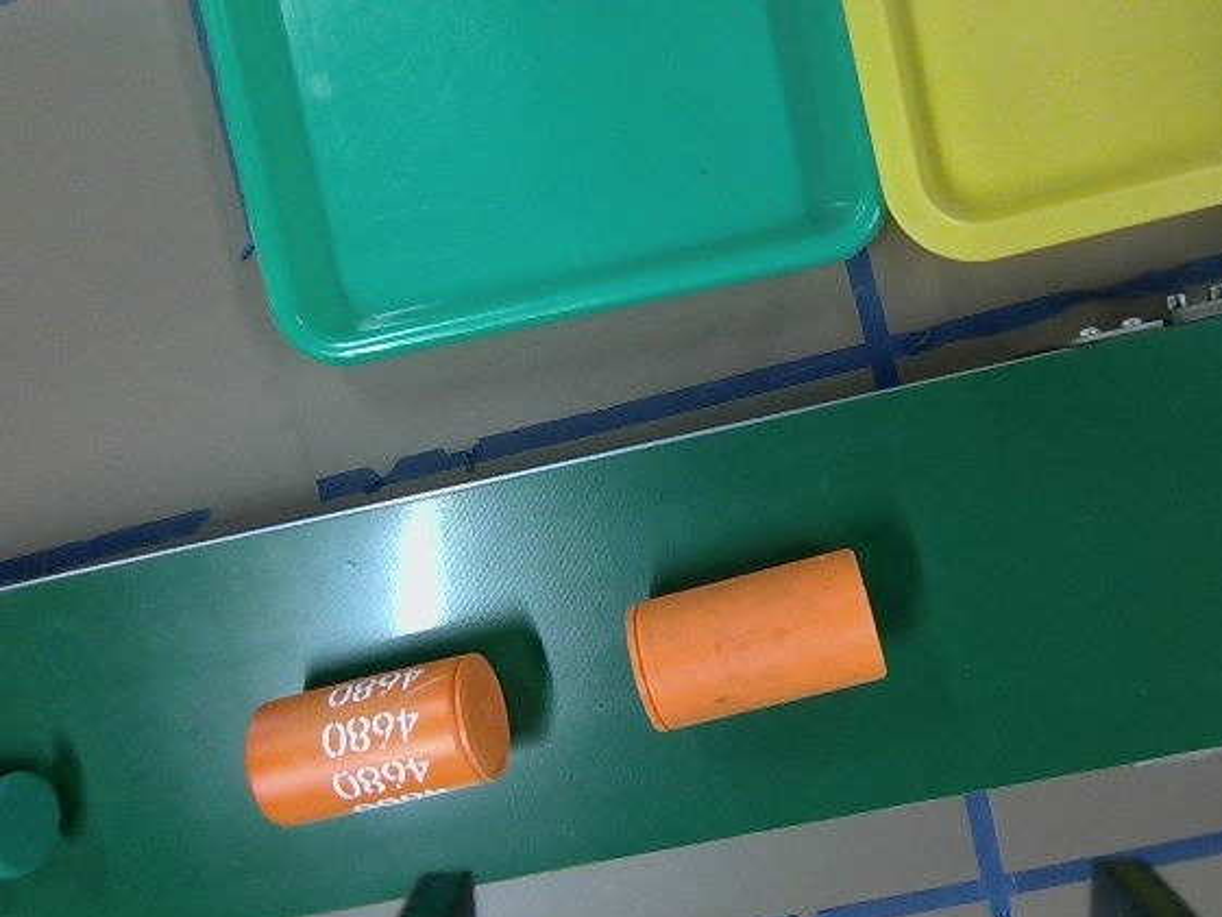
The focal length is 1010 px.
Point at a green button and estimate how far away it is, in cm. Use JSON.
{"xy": [27, 796], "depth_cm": 39.0}
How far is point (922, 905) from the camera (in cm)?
45.1
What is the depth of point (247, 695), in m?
0.385
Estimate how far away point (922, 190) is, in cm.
38.2
